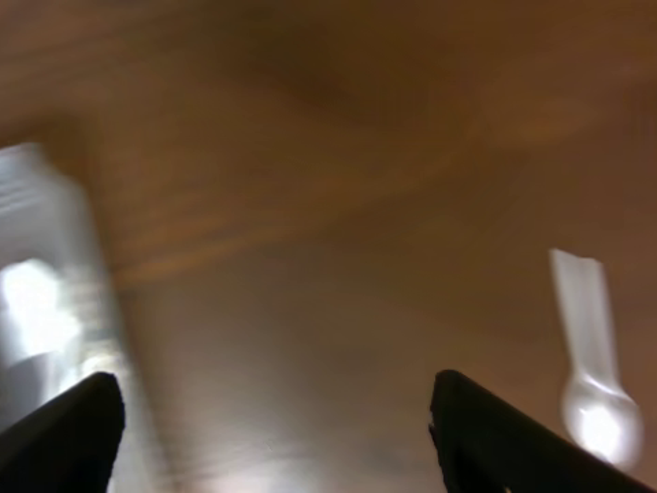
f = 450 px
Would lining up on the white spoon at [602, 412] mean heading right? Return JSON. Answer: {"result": true}
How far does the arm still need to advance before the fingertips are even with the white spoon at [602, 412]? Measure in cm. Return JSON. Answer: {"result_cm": 20.2}
